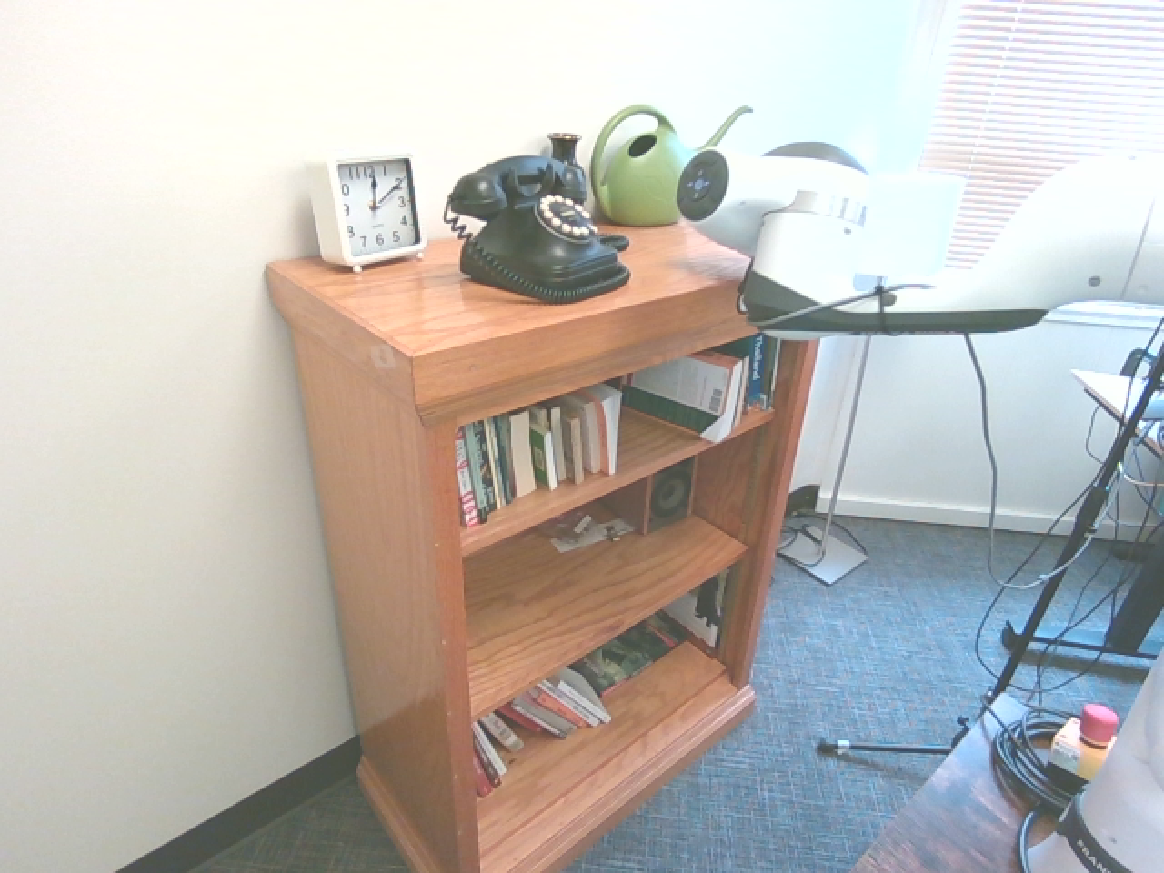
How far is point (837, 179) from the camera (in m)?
0.658
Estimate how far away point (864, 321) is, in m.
0.657
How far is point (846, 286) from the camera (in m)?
0.679
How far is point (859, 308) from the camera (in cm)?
65.9
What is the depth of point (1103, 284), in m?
0.561
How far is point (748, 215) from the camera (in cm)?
70.6
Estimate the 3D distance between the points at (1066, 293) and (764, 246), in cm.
25.1
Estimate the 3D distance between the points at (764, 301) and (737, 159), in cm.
13.4
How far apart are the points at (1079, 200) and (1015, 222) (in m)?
0.047
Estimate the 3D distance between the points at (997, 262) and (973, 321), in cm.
4.9
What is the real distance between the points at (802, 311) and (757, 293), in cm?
4.8
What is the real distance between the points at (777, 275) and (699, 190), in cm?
11.4
